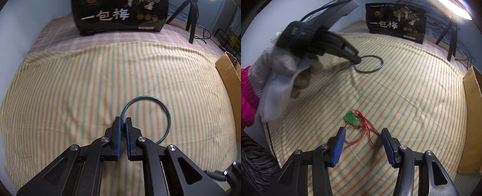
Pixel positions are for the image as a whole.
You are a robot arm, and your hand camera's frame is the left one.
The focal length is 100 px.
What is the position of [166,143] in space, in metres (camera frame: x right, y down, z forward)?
(0.062, 0.062, 0.113)

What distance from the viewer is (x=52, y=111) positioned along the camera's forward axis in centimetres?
12.0

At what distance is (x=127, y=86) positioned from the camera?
143 mm

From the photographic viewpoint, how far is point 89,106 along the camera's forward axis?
12.8 centimetres

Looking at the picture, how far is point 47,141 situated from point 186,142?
8.11 inches

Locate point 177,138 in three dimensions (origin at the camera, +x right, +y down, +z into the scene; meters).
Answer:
(0.081, 0.059, 0.115)

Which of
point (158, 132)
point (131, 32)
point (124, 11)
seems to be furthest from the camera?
point (131, 32)

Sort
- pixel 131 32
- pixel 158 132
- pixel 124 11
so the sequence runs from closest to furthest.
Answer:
pixel 158 132 < pixel 124 11 < pixel 131 32

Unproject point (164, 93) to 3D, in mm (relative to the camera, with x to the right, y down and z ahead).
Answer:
(69, -7, 142)

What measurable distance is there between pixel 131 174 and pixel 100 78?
5.68 inches

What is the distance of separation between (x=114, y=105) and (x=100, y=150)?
0.072m

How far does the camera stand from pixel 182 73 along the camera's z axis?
160 mm

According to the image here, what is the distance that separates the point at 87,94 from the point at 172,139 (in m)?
0.137

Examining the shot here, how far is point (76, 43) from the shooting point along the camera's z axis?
0.615 feet

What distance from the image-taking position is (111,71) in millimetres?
152

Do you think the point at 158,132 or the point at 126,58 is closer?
the point at 158,132

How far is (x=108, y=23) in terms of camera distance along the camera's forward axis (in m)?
0.185

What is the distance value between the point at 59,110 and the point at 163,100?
15.5 centimetres

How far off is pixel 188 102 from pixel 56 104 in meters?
0.211

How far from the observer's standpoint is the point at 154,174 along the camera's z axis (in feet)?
0.141

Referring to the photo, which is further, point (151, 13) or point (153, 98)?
point (151, 13)

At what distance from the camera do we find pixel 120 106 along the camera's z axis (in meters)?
0.131

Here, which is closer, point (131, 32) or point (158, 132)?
point (158, 132)
